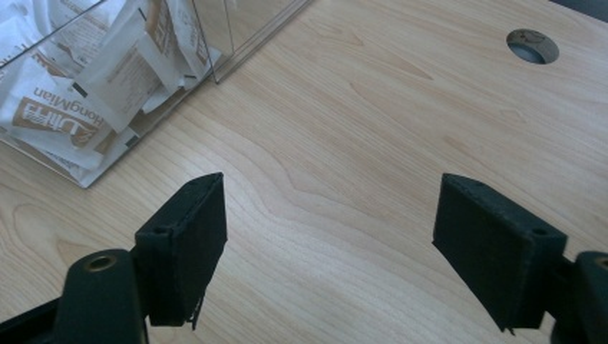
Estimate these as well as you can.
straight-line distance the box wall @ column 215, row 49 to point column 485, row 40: 26 centimetres
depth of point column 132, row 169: 23 centimetres
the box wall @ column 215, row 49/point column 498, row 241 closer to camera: point column 498, row 241
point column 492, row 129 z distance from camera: 25 centimetres
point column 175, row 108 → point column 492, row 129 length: 26 centimetres
